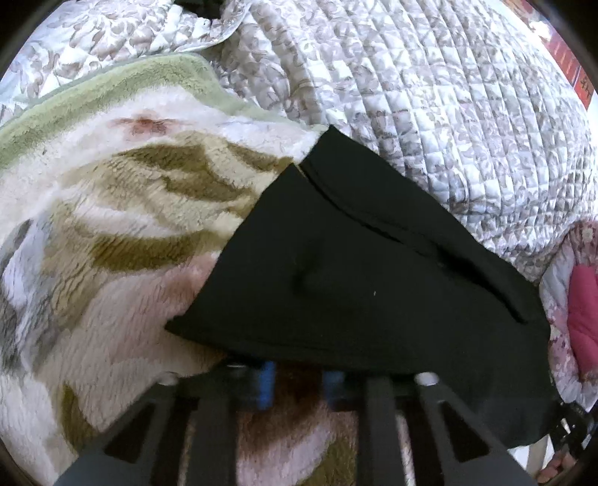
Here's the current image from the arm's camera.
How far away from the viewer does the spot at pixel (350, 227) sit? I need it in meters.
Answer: Approx. 0.178 m.
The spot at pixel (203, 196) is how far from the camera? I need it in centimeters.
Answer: Approx. 12.5 cm.
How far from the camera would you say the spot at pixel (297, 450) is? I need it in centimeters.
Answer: Approx. 8.0 cm.
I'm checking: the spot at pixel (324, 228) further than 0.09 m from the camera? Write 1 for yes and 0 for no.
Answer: 1
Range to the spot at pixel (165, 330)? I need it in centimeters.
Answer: Approx. 8.9 cm.
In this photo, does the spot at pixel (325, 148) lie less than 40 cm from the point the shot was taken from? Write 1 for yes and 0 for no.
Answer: 1
